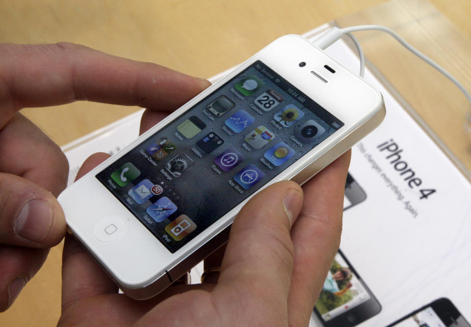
The depth of point (x=377, y=63) is 13 in.
The depth of the white iphone is 10 in.
The depth of point (x=148, y=196) is 10 in.
